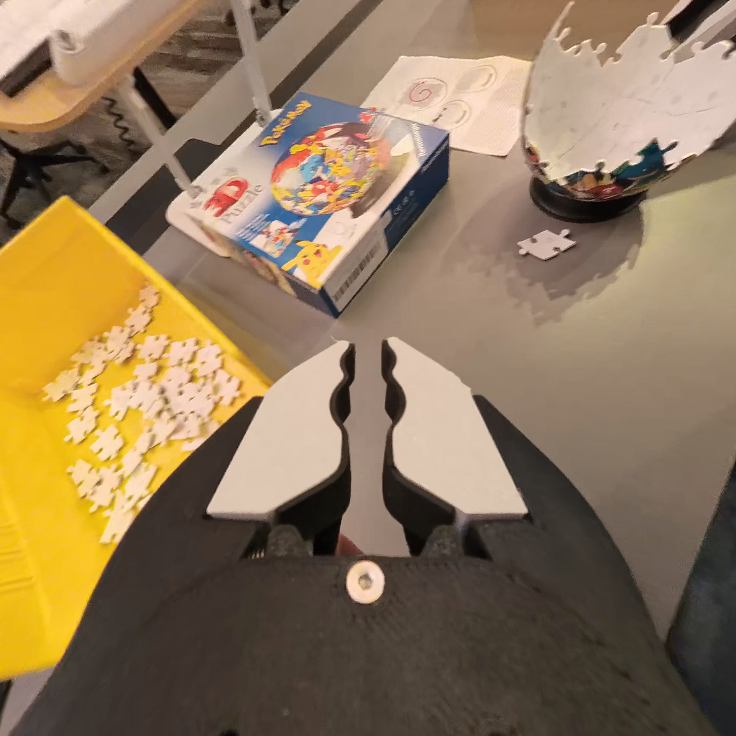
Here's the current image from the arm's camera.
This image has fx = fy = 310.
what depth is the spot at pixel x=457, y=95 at about 36.3 centimeters
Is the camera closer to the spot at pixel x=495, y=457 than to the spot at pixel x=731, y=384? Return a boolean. true
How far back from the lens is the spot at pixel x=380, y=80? about 41.2 centimeters
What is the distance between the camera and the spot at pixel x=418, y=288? about 28.0 centimeters
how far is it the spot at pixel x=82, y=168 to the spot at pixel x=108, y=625 about 297.9 centimeters
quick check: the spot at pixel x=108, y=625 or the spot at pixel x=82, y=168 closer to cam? the spot at pixel x=108, y=625
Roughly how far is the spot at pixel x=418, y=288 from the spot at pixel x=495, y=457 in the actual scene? about 22.6 centimeters
